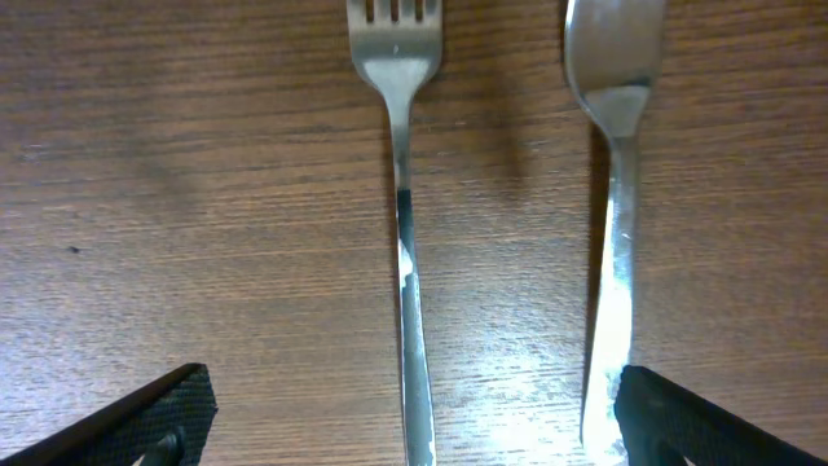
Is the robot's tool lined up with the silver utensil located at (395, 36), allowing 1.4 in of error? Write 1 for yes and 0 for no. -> 0
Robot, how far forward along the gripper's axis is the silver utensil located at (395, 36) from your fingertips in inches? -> 2.0
